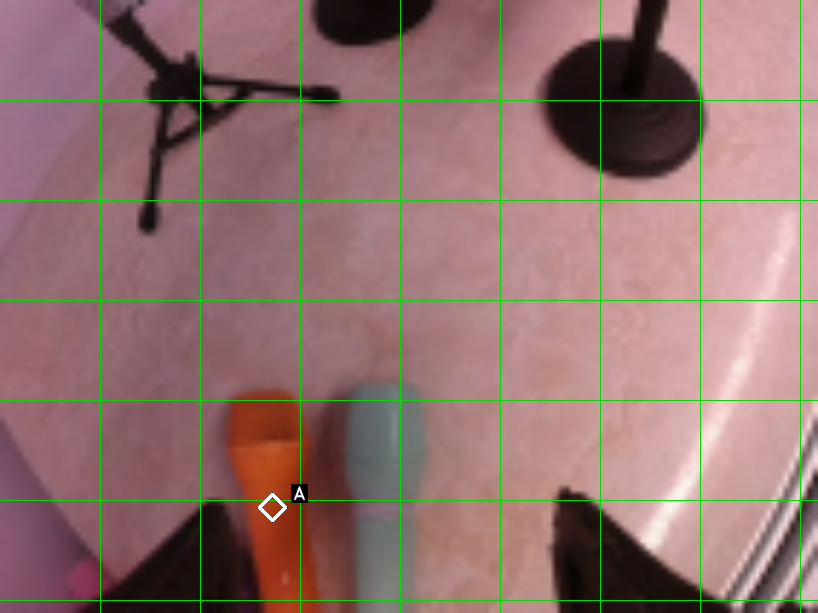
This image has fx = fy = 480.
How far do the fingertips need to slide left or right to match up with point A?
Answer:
Left: 0.064 metres.
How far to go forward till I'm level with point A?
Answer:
0.099 metres.
